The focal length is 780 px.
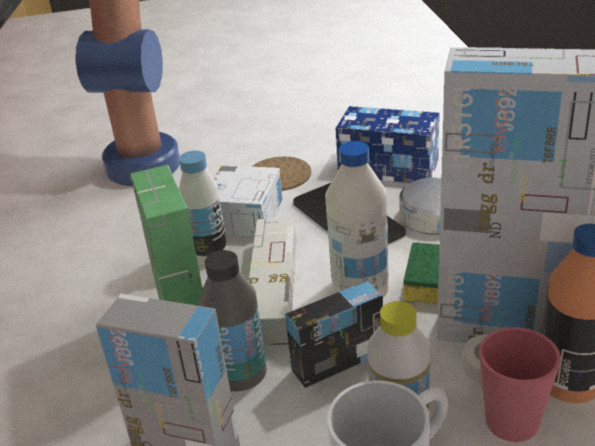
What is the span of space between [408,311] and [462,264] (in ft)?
0.371

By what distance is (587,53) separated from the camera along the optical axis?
2.087ft

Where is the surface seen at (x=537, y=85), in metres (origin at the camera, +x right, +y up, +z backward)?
(0.191, 0.109, -0.617)

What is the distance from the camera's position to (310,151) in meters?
1.145

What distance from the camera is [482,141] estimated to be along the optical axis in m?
0.656

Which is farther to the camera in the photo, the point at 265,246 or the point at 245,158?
the point at 245,158

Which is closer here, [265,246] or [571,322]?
[571,322]

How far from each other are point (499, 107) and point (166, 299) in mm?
365

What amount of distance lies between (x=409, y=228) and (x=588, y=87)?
37.6 cm

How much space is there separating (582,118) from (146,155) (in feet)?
2.140

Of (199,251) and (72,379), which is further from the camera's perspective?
(199,251)

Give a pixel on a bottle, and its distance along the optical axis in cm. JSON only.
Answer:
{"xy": [202, 204], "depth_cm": 88.2}

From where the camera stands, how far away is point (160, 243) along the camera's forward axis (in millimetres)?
732

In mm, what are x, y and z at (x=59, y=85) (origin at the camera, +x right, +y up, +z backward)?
(-439, 253, -1432)

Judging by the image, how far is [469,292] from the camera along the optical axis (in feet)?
2.454

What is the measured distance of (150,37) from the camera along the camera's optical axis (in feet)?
3.396

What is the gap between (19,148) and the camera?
123.2cm

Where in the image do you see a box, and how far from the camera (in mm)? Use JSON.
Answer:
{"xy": [273, 275], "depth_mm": 845}

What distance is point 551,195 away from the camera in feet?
2.191
